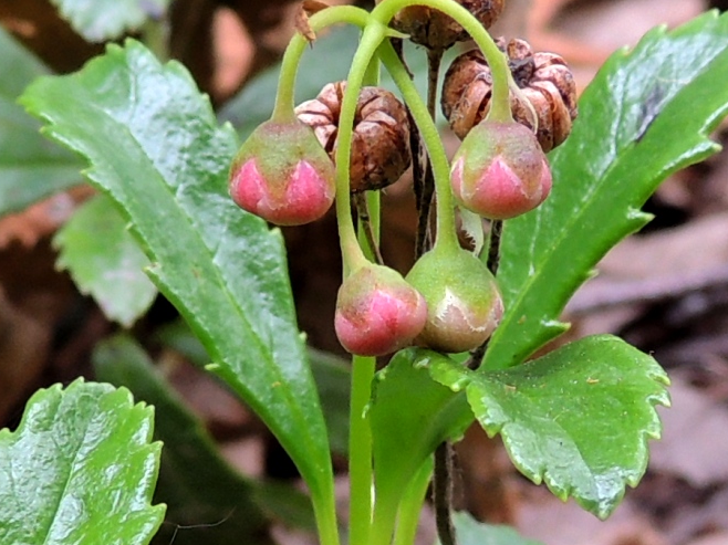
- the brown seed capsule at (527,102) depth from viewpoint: 8 cm
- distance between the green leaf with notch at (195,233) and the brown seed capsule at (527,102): 2 cm
